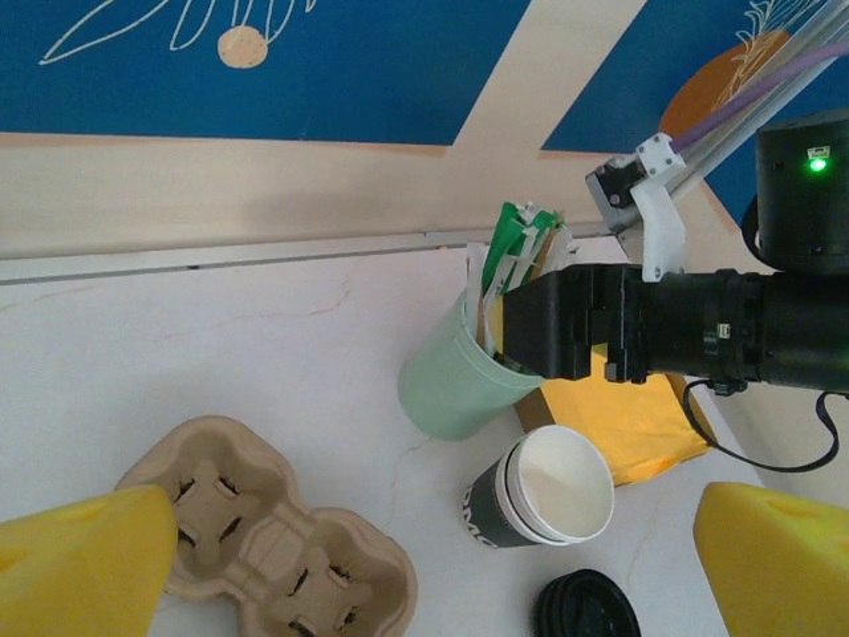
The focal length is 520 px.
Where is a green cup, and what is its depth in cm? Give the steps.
Position in the image: (453, 385)
Opposite edges: (423, 342), (493, 417)
Size in pixels = √((493 − 423)² + (417 − 342)²) = 103 px
Actual size ≈ 9.3 cm
Distance = focal length × actual size / size in pixels = 520 × 9.3 / 103 = 47.0 cm
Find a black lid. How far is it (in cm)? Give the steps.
Position in the image: (581, 604)
Opposite edges: (537, 603), (629, 603)
Size in pixels = 629 − 537 = 92 px
Actual size ≈ 8.5 cm
Distance = focal length × actual size / size in pixels = 520 × 8.5 / 92 = 48.0 cm
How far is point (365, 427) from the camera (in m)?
0.501
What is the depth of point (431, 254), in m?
0.651
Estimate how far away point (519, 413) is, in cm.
56.9
